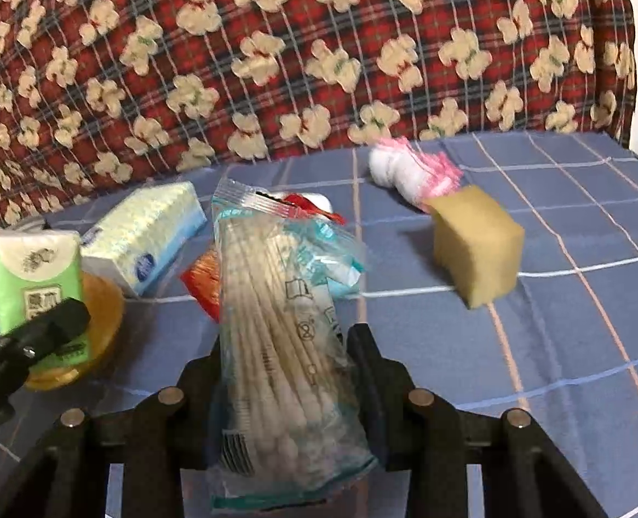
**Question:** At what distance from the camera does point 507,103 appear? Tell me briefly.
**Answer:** Seen from the camera, point 507,103 lies at a depth of 40.4 centimeters.

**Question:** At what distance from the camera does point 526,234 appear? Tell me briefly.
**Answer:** Seen from the camera, point 526,234 lies at a depth of 25.8 centimeters.

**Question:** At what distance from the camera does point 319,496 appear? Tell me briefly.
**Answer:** Seen from the camera, point 319,496 lies at a depth of 7.2 centimeters.

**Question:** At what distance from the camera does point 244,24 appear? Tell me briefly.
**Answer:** Seen from the camera, point 244,24 lies at a depth of 35.0 centimeters.

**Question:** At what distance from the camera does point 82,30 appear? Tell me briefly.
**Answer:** Seen from the camera, point 82,30 lies at a depth of 31.7 centimeters.

